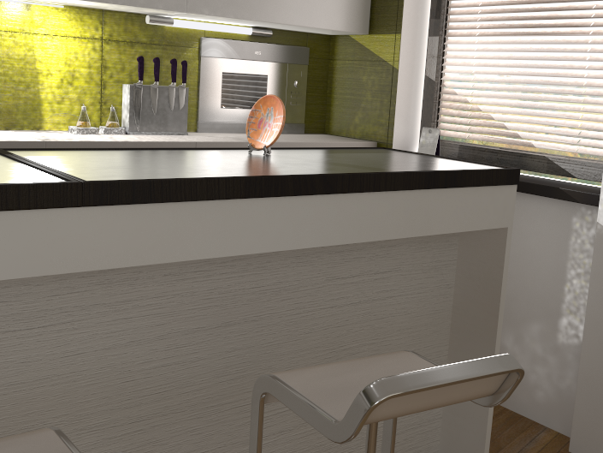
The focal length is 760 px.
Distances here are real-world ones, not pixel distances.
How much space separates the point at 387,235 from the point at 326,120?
2177 millimetres

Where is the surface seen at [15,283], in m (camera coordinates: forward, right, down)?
(1.77, -0.66, 0.13)

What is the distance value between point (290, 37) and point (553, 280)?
73.7 inches

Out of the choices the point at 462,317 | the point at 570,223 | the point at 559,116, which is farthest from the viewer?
the point at 559,116

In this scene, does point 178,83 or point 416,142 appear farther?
point 416,142

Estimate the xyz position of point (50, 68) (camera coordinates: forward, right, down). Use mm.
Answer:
(3304, -1092, -690)

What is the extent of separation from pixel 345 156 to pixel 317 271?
46 centimetres

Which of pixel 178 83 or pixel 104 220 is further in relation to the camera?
pixel 178 83

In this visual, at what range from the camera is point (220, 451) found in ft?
7.26

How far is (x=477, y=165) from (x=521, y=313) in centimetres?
102

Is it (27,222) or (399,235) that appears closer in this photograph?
(27,222)

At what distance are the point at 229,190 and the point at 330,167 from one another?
1.53 feet

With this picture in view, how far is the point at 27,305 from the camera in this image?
179 centimetres

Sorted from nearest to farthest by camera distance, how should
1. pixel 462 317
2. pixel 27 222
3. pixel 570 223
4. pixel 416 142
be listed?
1. pixel 27 222
2. pixel 462 317
3. pixel 570 223
4. pixel 416 142

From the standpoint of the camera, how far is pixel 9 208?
4.98 feet

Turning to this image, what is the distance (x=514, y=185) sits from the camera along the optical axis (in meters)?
2.48

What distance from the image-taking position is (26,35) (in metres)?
3.22

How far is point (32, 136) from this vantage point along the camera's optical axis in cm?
304

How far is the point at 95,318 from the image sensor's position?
1902 millimetres

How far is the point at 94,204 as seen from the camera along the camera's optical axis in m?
1.62

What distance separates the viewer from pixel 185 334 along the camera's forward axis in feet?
6.78

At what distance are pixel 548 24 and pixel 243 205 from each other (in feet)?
6.76

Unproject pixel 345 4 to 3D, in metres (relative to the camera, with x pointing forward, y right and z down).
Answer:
(3.77, 0.22, -1.11)
